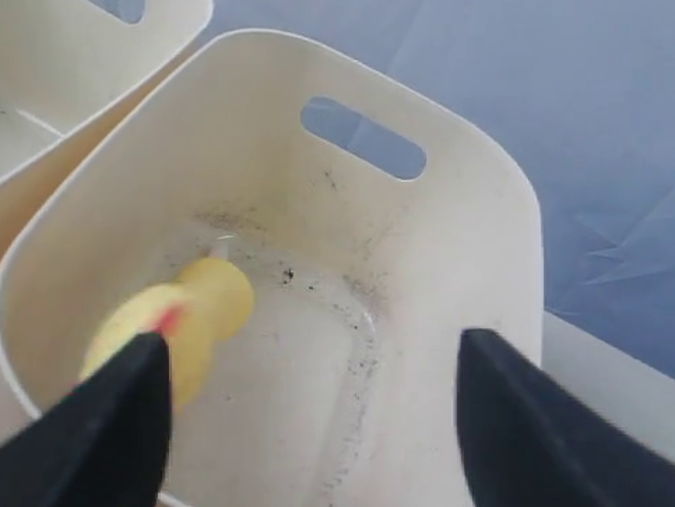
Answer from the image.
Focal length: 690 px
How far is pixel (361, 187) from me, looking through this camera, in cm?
39.7 cm
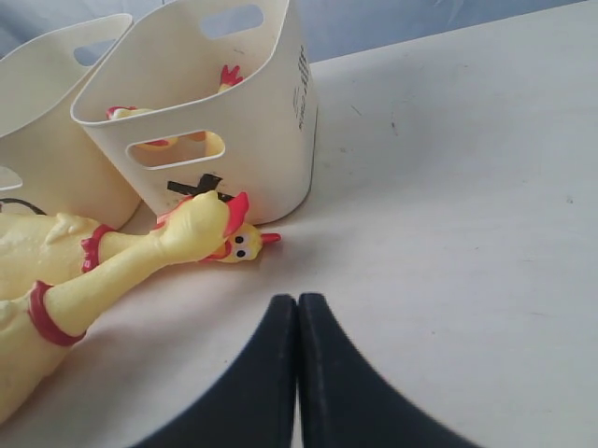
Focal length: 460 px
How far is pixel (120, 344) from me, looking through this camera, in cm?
37.2 cm
